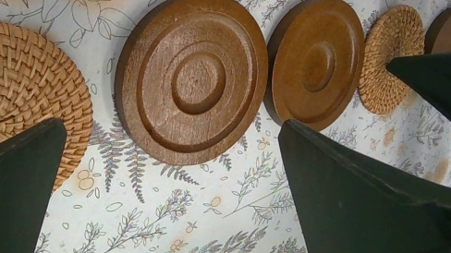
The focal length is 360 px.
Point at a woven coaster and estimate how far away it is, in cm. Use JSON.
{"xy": [396, 35], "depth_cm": 33.6}
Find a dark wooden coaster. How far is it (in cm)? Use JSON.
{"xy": [192, 70], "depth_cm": 22.3}
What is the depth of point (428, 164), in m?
0.457
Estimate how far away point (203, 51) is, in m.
0.222
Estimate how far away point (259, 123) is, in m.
0.274
